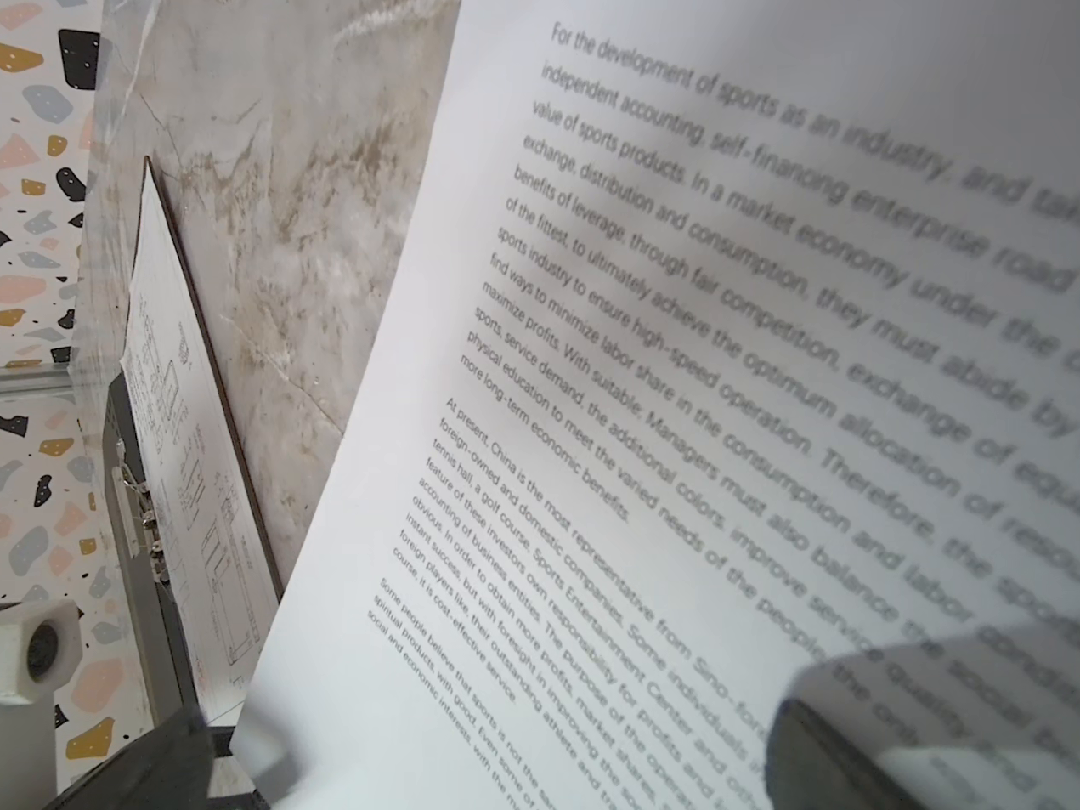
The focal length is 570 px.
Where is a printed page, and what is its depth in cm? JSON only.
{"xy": [218, 565], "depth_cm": 33.5}
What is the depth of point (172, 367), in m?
0.36
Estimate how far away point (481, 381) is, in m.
0.14
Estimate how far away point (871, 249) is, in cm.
7.9
